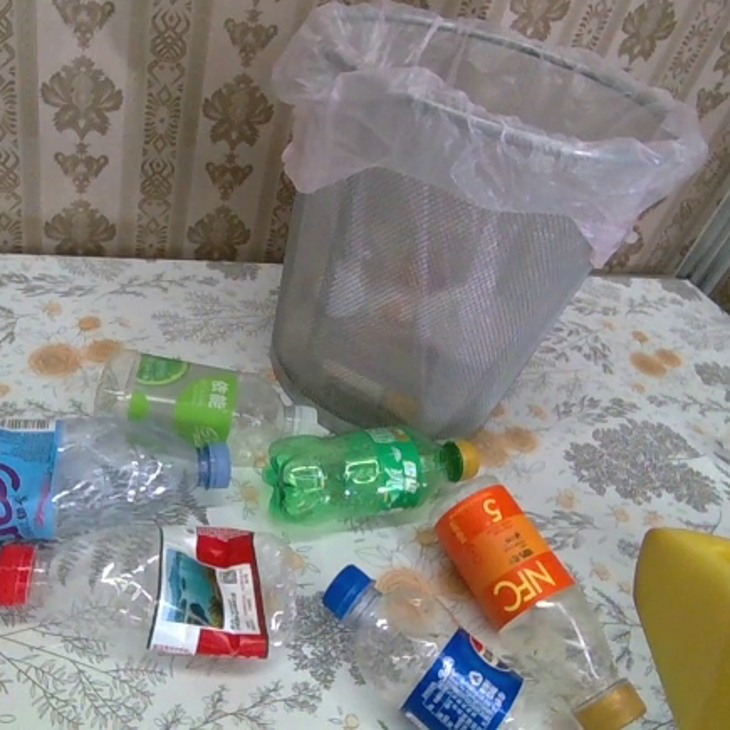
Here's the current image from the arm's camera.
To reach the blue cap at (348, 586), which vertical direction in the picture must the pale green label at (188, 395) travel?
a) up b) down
b)

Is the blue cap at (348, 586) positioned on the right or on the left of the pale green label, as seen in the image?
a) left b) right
b)

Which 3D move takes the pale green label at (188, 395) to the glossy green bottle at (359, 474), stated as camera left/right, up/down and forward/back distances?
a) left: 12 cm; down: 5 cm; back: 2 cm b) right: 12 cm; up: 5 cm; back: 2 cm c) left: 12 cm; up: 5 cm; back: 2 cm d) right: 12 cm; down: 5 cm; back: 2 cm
d)

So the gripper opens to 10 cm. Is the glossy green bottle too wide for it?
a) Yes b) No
b)

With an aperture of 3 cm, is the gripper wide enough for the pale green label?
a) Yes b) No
b)

